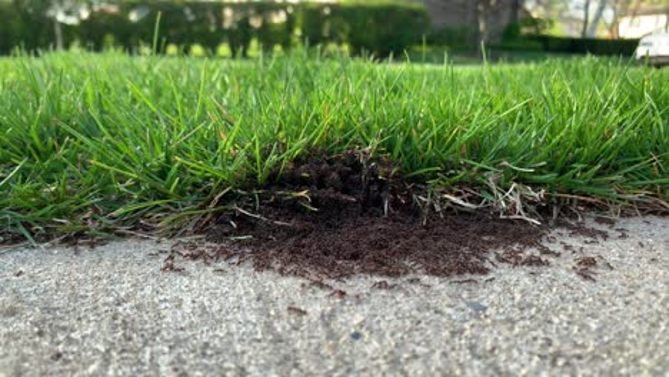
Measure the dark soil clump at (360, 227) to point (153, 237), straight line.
13.0 cm.
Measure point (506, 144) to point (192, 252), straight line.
22.8 cm.
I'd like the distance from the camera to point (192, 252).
55.8 cm.
